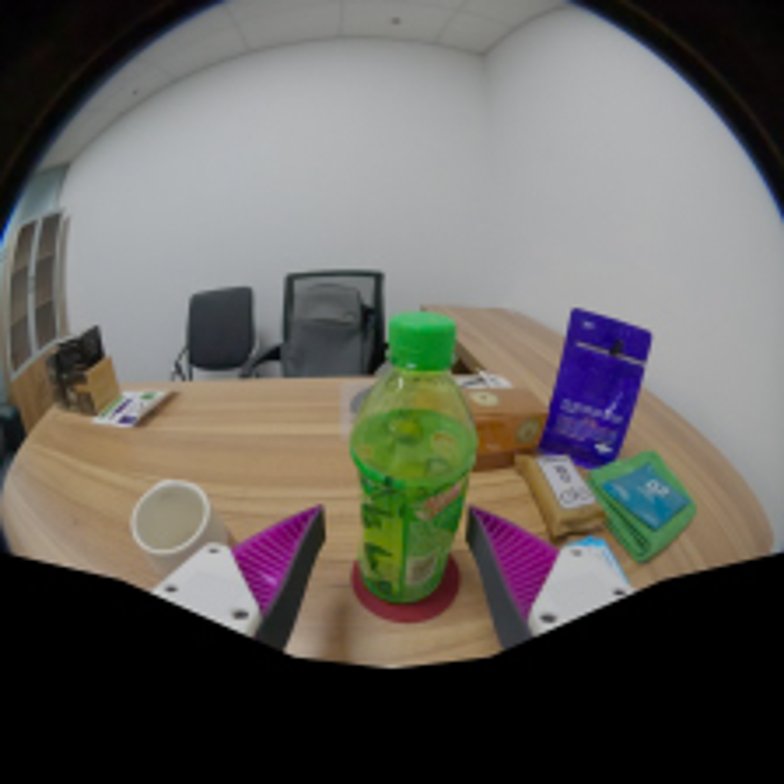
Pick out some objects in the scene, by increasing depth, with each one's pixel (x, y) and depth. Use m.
- green plastic bottle: [411, 439]; 0.122 m
- white cup: [173, 519]; 0.186 m
- red round coaster: [442, 596]; 0.194 m
- brown snack packet: [561, 495]; 0.251 m
- brown cardboard box: [509, 421]; 0.315 m
- purple pouch: [596, 393]; 0.319 m
- black office chair: [334, 323]; 1.048 m
- black office chair: [222, 327]; 1.247 m

